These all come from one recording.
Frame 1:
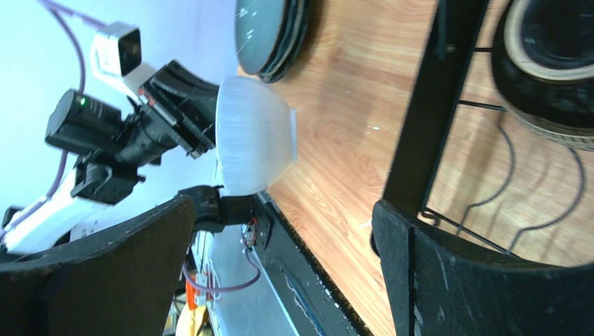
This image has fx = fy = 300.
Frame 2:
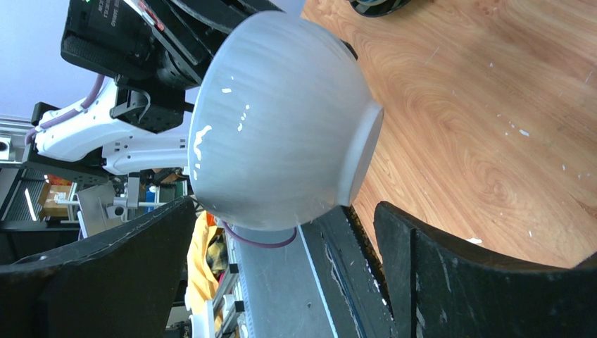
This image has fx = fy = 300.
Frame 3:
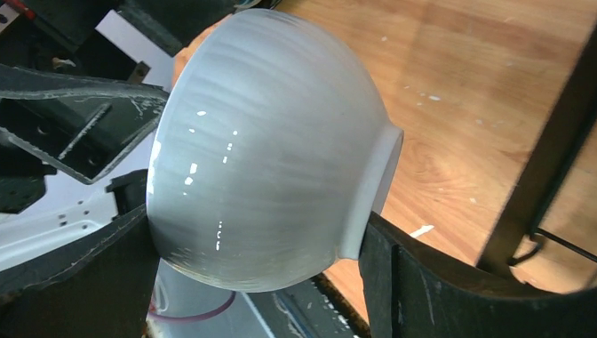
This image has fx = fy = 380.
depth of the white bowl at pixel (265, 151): 0.111m.
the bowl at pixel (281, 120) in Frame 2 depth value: 0.118m.
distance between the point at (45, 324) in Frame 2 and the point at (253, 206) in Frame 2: 0.081m.
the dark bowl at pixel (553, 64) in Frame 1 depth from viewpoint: 0.126m.
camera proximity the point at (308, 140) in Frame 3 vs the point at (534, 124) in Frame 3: The point at (308, 140) in Frame 3.
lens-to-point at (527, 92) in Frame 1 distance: 0.143m.
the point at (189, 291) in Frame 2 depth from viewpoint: 1.313m.
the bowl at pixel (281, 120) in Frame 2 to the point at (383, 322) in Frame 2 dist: 0.334m.
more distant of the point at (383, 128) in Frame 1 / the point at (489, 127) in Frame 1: The point at (383, 128) in Frame 1.
